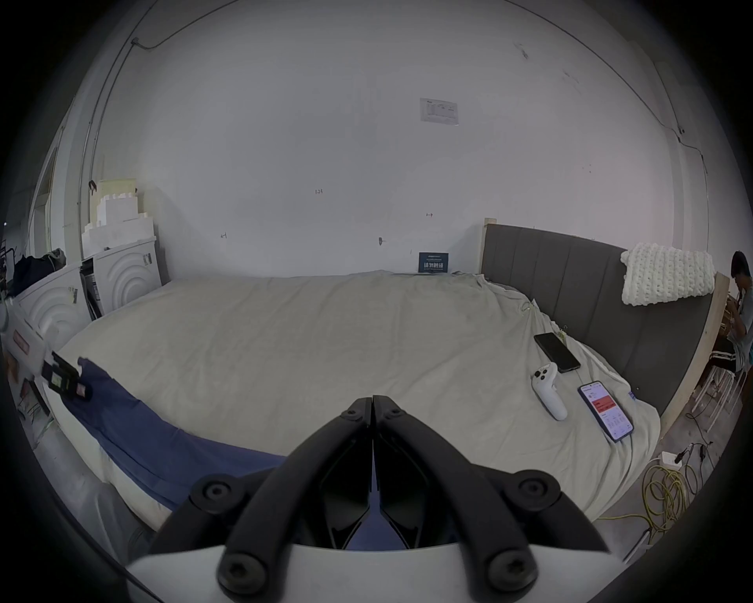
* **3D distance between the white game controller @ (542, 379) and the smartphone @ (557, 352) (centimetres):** 16.4
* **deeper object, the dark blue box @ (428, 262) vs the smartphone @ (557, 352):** dark blue box
